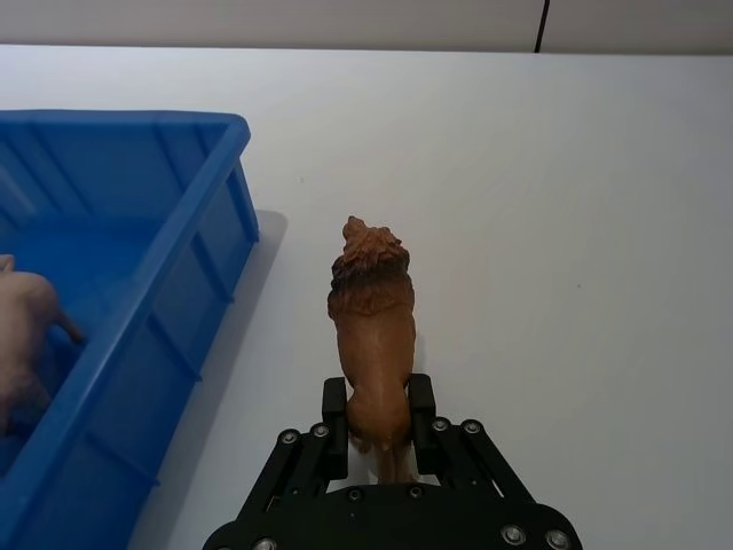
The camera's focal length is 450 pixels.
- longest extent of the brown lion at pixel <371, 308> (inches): 3.2
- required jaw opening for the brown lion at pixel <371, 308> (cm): 2.8
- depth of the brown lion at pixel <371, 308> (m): 0.164
